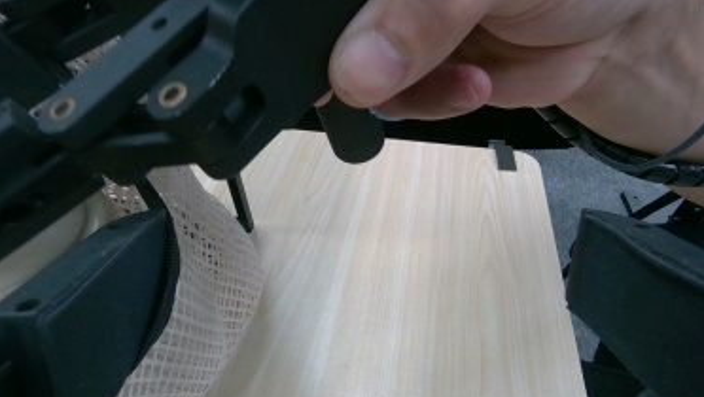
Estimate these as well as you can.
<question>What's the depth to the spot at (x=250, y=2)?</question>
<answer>Approx. 6cm</answer>
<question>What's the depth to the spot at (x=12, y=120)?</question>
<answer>Approx. 6cm</answer>
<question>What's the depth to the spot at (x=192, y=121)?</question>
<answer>Approx. 6cm</answer>
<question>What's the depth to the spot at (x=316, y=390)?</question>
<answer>Approx. 31cm</answer>
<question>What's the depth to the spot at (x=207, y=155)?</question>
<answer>Approx. 6cm</answer>
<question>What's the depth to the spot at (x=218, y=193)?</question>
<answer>Approx. 46cm</answer>
